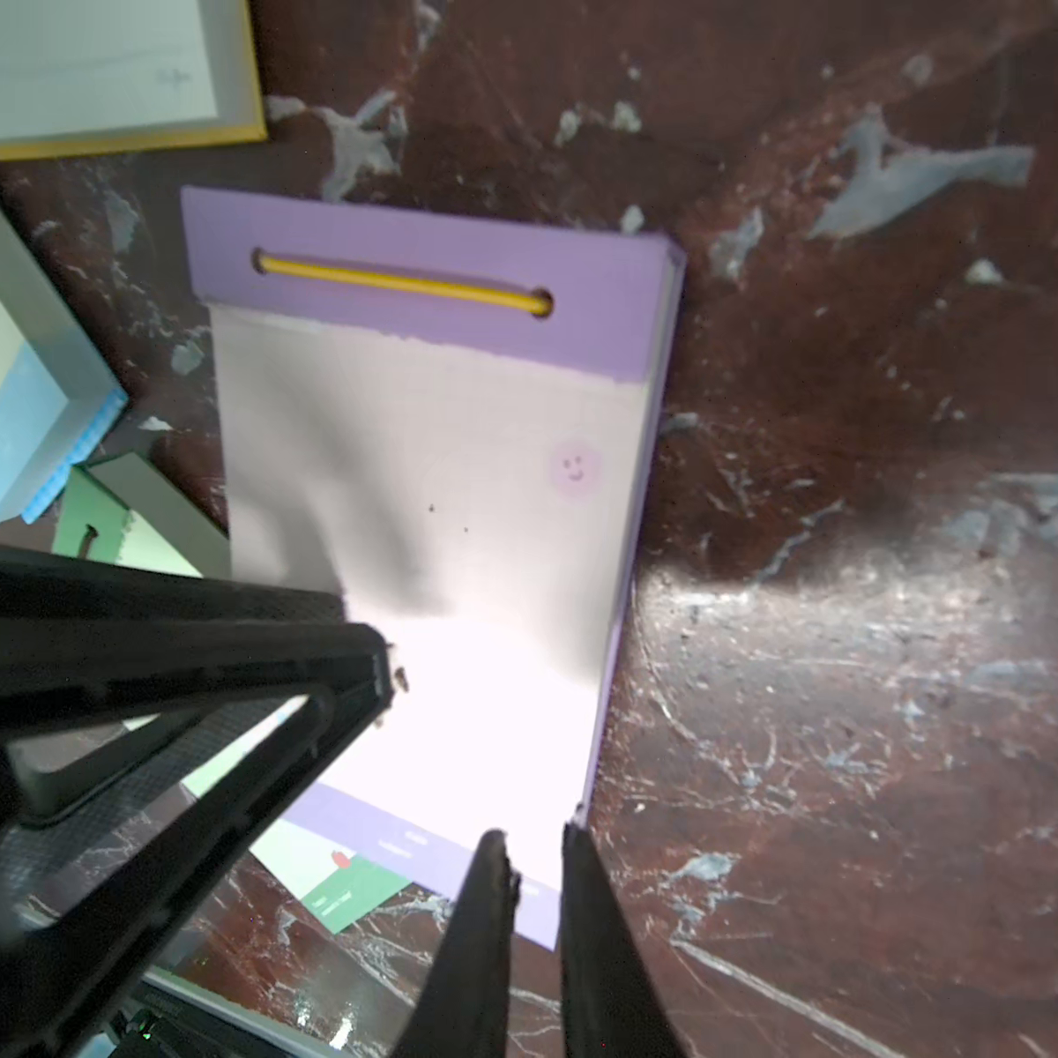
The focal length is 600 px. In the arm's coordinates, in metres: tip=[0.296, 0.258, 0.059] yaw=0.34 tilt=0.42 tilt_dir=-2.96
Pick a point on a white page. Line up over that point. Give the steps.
White page: at (407, 497)
Going straight down, the gripper lands at: (591, 740)
Error right in the picture: about -0.039 m
Error up in the picture: about 0.042 m
Picture right, in the arm's axes = (cos(yaw), sin(yaw)) = (cos(0.34), sin(0.34)) = (0.943, 0.333)
Picture up, in the arm's axes = (-sin(yaw), cos(yaw)) = (-0.333, 0.943)
Move = error right * picture right + error up * picture up = -0.039 * (0.943, 0.333) + 0.042 * (-0.333, 0.943) = (-0.051, 0.027) m
Target = tip + move = (0.296, 0.258) + (-0.051, 0.027) = (0.245, 0.285) m
Length of the move = sqrt((-0.051)^2 + 0.027^2) = 0.058 m
Lined up to begin with (within 0.02 m)? 0.058 >= 0.02, so no
